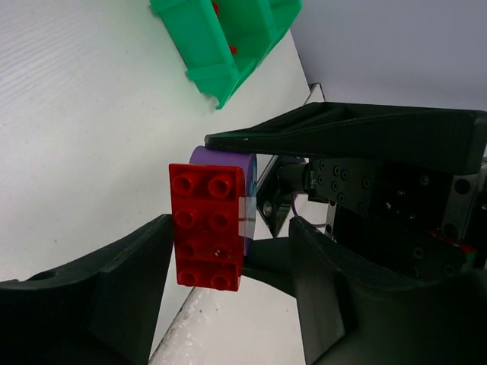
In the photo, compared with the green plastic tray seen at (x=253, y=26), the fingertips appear lower.
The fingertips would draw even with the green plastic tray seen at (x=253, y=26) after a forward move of 361 mm.
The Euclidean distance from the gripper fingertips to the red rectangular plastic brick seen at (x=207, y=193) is 23 mm.
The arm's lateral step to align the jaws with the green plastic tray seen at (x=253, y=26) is 21 mm to the right.
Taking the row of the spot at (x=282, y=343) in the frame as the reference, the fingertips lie above it.
